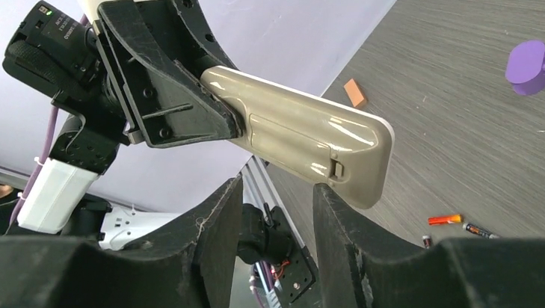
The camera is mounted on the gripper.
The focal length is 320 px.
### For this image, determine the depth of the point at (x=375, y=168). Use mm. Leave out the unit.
146

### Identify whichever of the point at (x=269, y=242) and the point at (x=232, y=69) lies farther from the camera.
point at (x=269, y=242)

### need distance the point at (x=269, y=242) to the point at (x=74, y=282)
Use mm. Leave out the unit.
569

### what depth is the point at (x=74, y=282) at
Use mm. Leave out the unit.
35

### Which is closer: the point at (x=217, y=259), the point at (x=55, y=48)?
point at (x=217, y=259)

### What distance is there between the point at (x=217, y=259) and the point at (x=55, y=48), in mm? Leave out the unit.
261

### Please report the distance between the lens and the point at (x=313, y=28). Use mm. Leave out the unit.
742

